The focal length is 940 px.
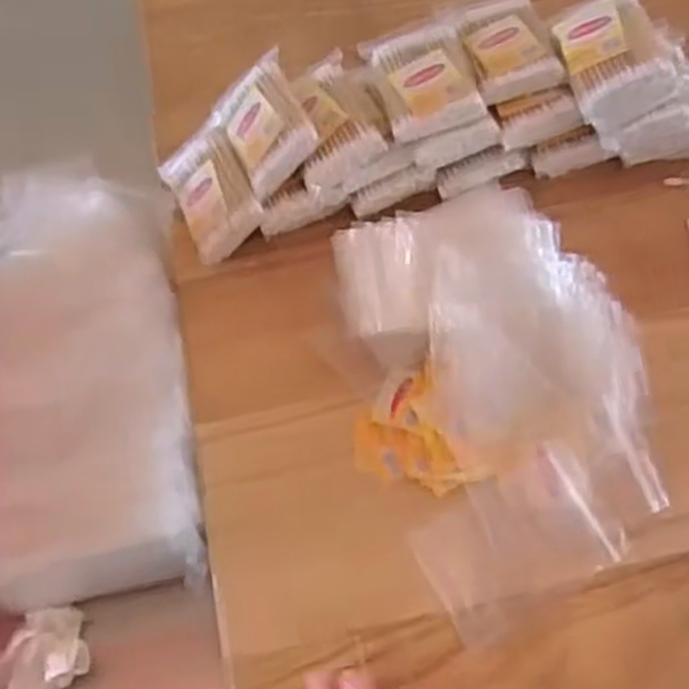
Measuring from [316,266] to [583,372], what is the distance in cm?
17.8

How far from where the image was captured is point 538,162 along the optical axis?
610mm

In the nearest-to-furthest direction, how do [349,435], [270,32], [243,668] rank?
[243,668] → [349,435] → [270,32]

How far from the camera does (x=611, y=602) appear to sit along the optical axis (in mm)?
495

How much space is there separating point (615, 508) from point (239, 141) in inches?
12.26

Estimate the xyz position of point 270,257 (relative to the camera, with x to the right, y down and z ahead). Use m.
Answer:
(-0.047, -0.056, 0.599)

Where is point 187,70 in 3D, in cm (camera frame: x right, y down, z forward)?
(-11.3, -19.7, 66.8)

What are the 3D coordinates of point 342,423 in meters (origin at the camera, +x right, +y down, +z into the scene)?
(-0.001, 0.045, 0.551)

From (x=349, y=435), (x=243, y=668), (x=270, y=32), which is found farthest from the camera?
(x=270, y=32)

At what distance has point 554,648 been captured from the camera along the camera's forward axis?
48.8cm

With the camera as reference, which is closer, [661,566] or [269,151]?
[661,566]

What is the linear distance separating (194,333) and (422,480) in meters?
0.166

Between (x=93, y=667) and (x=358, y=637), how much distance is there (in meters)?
0.152

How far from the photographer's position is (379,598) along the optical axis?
19.61 inches

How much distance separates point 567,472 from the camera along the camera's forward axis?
520 mm

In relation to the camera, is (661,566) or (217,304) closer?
(661,566)

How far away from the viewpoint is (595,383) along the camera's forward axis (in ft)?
1.754

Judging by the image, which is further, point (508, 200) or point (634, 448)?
point (508, 200)

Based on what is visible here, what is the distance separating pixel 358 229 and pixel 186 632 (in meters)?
0.246

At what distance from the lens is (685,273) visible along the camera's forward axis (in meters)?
0.590

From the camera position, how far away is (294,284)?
0.592m

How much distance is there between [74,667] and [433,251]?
298mm

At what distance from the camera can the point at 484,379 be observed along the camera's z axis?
21.14 inches
